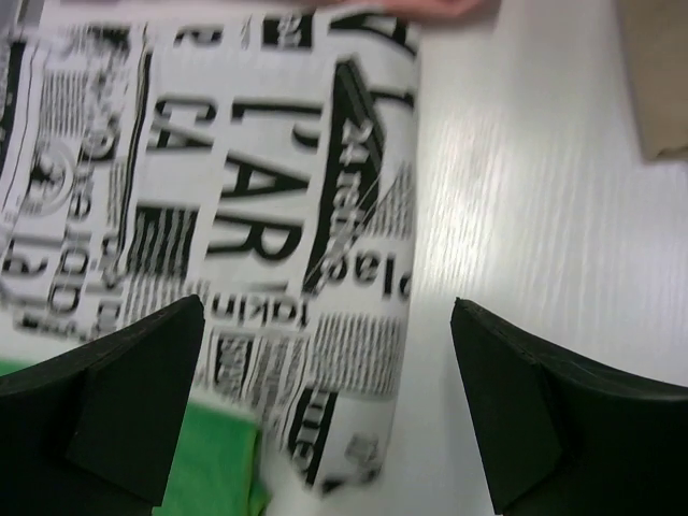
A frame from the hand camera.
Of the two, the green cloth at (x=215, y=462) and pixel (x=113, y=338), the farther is the green cloth at (x=215, y=462).
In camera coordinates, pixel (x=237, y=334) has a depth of 22 centimeters.
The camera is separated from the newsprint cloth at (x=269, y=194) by 23 centimeters.
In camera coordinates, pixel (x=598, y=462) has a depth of 7 centimeters.
